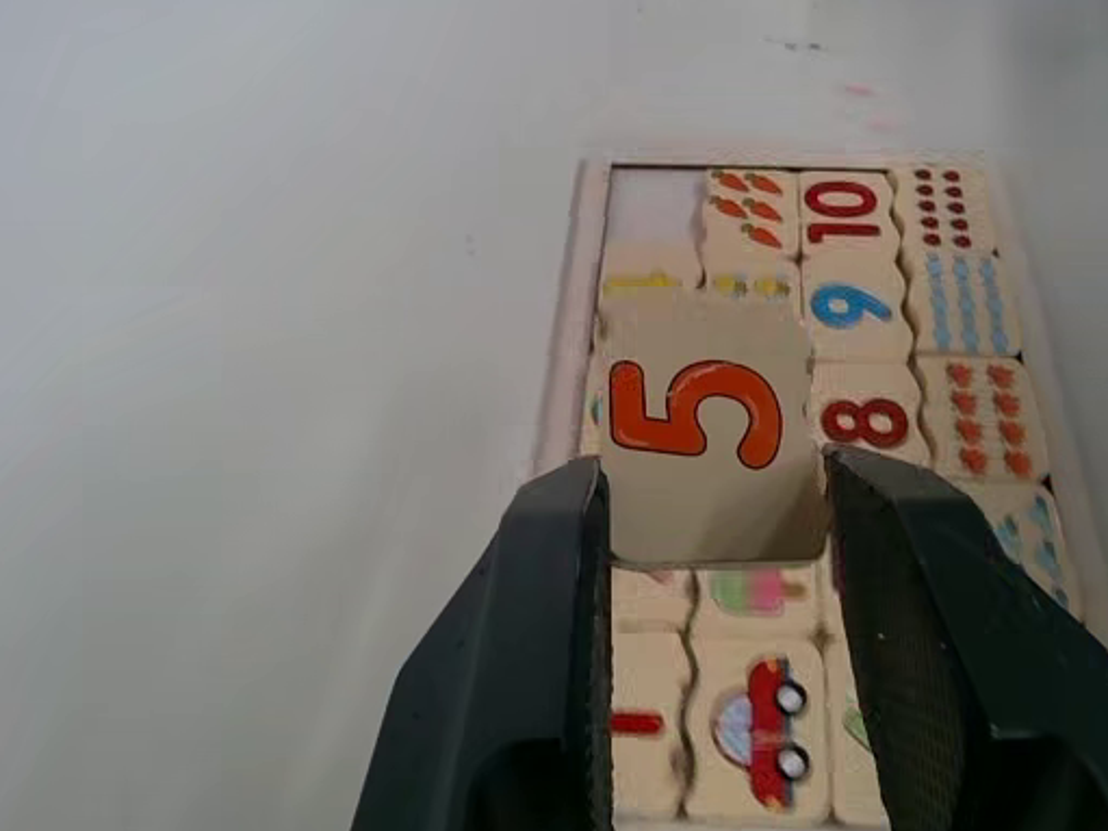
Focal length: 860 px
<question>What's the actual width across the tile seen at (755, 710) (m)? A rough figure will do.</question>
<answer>0.03 m.</answer>
